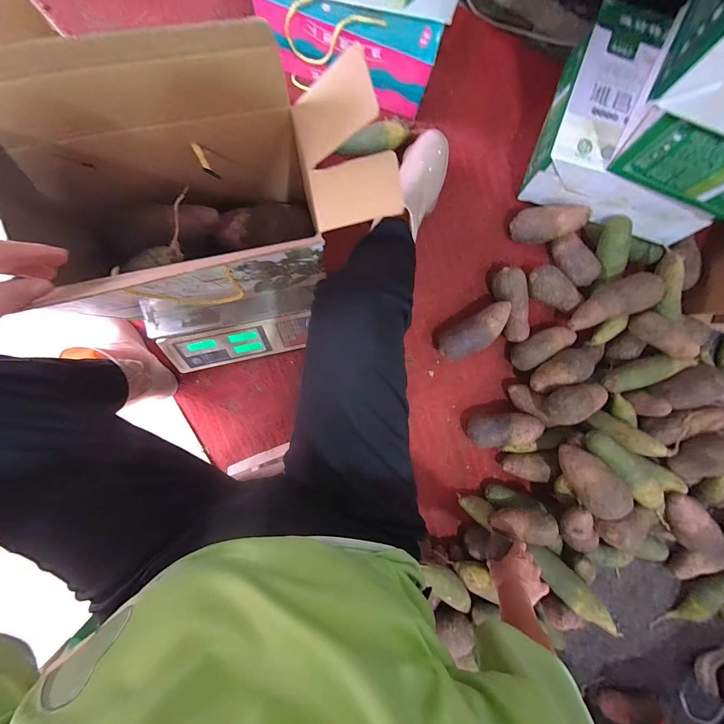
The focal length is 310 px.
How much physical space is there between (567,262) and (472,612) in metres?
0.801

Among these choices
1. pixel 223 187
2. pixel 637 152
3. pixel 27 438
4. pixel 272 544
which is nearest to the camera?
pixel 272 544

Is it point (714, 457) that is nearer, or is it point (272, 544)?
point (272, 544)

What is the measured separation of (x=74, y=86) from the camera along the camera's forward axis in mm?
263

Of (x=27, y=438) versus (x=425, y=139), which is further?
(x=425, y=139)

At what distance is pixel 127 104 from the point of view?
0.290 meters

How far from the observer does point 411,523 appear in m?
0.412

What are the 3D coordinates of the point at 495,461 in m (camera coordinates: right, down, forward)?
(0.331, 0.247, 0.765)

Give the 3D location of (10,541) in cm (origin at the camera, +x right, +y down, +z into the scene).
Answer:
(-34.0, 17.3, 29.8)

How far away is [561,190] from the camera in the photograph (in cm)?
64.4

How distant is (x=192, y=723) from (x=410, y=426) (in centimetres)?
62.0

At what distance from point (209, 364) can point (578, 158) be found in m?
0.841

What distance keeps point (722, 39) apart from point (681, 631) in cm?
123.2

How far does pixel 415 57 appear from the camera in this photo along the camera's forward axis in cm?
55.9

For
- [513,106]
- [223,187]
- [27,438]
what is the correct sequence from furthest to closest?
1. [513,106]
2. [223,187]
3. [27,438]

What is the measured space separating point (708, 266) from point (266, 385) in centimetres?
104.8

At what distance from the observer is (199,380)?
0.686 meters

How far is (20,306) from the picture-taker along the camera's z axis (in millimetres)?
232

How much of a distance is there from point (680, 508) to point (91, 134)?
1.147m

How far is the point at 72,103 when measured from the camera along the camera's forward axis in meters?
0.276

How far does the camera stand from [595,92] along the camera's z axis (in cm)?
58.3

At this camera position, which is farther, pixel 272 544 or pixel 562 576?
pixel 562 576

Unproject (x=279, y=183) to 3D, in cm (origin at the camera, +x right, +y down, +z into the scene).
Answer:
(-12.3, -26.6, 45.8)
